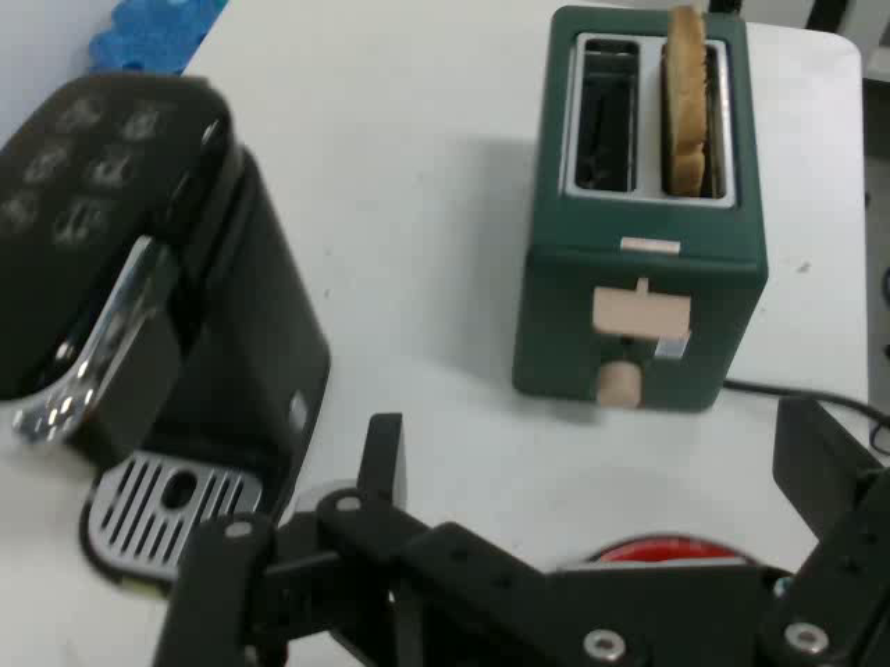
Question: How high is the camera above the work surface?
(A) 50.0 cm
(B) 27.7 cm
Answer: (A)

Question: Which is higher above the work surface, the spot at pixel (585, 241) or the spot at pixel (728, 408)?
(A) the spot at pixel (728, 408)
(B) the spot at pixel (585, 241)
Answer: (B)

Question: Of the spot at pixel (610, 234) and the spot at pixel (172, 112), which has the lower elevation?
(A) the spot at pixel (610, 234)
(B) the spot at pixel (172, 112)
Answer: (A)

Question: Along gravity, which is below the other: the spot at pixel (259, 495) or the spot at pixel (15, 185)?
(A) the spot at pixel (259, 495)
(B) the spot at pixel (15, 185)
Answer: (A)

